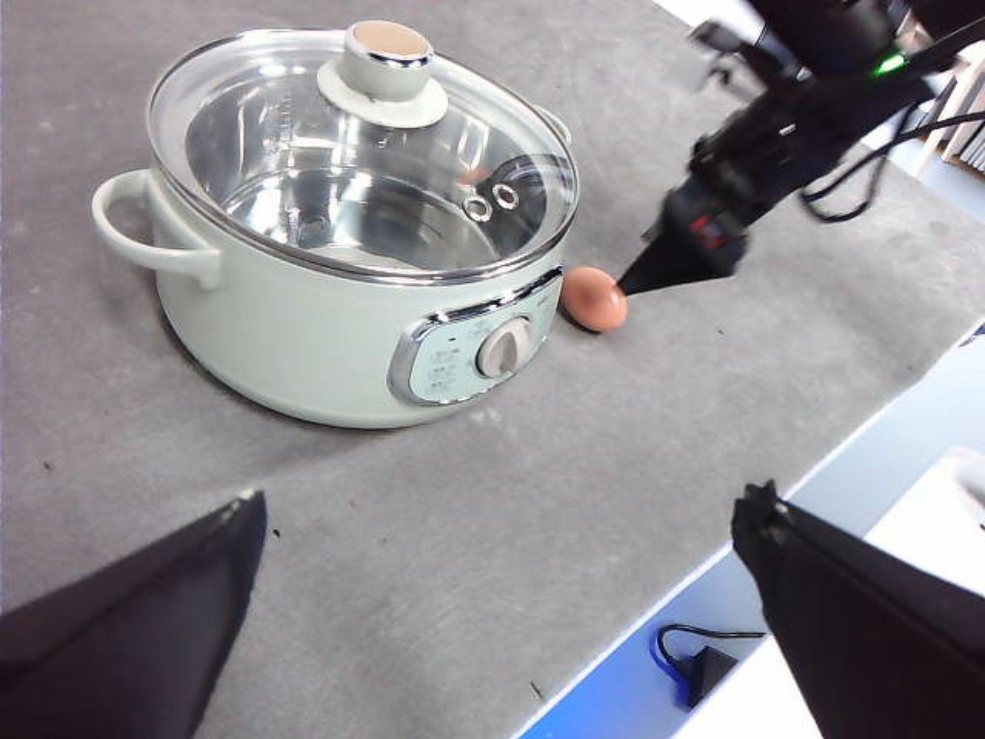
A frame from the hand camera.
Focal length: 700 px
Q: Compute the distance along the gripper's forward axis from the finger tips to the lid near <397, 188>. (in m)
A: Roughly 0.378 metres.
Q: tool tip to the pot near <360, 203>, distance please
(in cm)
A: I'd put it at 40.4 centimetres.
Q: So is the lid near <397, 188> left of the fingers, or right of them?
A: I'd say left.
